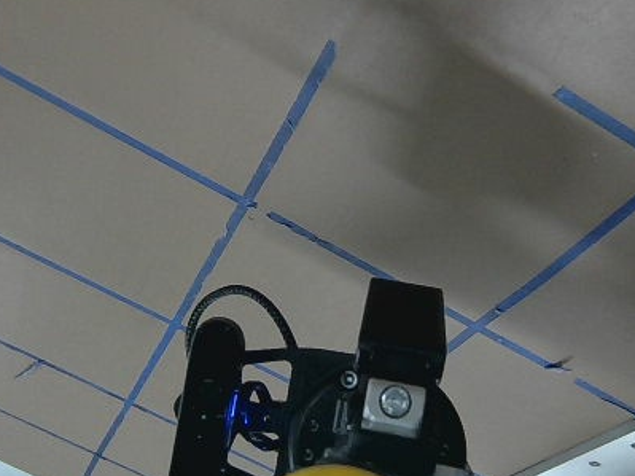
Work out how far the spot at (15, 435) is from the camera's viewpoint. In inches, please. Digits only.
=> 47.6
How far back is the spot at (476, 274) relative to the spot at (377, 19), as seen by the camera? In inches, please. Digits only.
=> 5.6
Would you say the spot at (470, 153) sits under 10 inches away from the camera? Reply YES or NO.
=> NO
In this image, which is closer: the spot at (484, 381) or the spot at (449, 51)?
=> spot at (449, 51)
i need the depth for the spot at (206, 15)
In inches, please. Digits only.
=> 20.3
